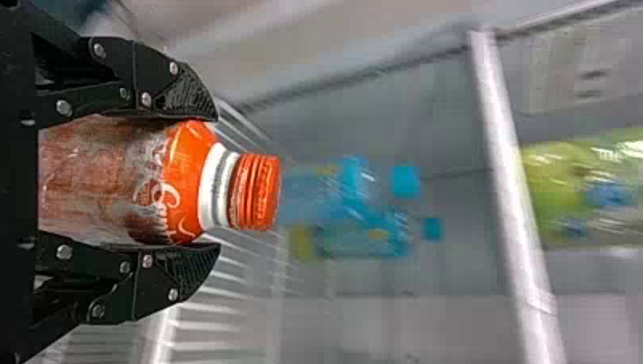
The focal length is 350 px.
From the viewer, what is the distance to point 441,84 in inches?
14.63

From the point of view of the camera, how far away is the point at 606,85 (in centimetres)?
35.7

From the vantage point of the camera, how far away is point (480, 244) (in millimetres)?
548

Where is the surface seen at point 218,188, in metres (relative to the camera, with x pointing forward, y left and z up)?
(0.163, 0.048, -0.003)

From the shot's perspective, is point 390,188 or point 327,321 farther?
point 327,321

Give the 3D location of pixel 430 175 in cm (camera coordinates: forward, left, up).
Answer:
(58.7, -18.5, 1.1)

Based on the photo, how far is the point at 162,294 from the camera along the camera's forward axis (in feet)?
0.465

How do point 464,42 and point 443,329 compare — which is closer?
point 464,42

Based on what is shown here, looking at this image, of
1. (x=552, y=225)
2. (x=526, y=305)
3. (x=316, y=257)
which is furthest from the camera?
(x=316, y=257)

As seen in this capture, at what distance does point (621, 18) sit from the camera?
28.1cm

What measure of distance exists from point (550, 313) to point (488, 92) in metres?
0.361

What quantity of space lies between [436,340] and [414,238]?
0.592 feet

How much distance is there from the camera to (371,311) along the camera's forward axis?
56.5 centimetres

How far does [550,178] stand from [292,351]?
49.4cm

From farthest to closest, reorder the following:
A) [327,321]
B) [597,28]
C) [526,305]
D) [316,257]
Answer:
1. [327,321]
2. [316,257]
3. [597,28]
4. [526,305]

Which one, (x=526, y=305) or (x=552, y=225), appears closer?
(x=526, y=305)

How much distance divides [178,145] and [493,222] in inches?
20.80

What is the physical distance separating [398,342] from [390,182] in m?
0.328

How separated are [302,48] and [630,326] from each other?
0.506m

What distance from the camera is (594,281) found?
0.462m

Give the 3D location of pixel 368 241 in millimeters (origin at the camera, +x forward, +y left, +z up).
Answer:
(443, -59, -75)

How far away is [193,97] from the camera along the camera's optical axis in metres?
0.164

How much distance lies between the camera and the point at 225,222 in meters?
0.165
